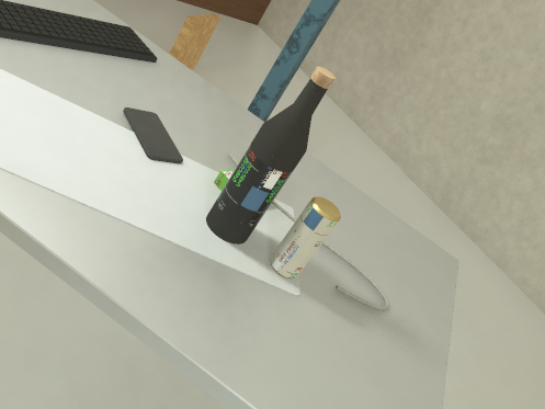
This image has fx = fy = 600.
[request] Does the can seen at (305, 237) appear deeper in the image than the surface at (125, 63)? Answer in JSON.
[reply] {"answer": false}
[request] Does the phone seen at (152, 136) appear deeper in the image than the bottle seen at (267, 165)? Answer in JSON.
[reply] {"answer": true}
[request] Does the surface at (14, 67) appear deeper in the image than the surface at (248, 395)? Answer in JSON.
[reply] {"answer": true}
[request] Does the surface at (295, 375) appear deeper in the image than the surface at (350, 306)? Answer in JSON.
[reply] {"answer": false}
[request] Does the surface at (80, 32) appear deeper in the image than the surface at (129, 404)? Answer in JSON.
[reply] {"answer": false}
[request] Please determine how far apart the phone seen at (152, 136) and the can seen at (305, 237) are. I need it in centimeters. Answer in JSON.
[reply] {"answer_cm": 34.8}
